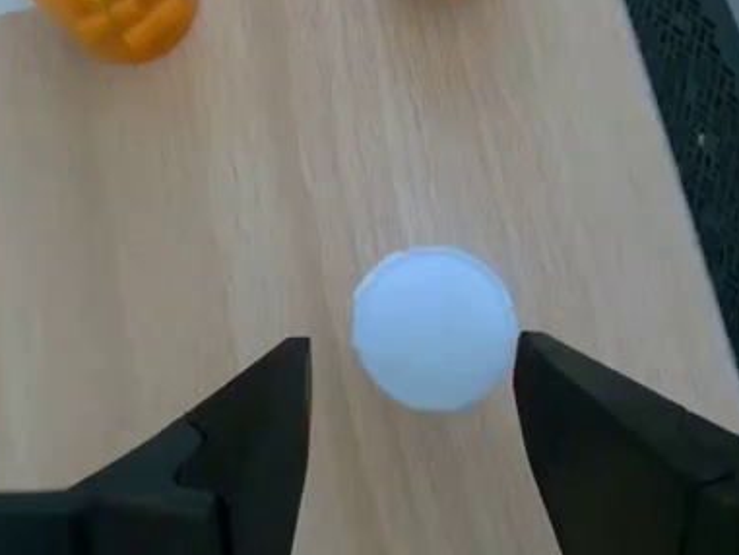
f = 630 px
**Question:** Which one's further back, the surface at (606, 332) or the surface at (485, 358)?
a. the surface at (606, 332)
b. the surface at (485, 358)
**Answer:** a

**Question:** Range to the surface at (88, 183)?
a. 16.8 cm
b. 11.2 cm
c. 7.5 cm
d. 25.1 cm
**Answer:** a

**Question:** I want to know how far the surface at (450, 173) is from the camera.
a. 16.4 cm
b. 8.8 cm
**Answer:** a

**Question:** From the camera's point of view, is the surface at (258, 144) more than 30 cm away?
a. No
b. Yes
**Answer:** a

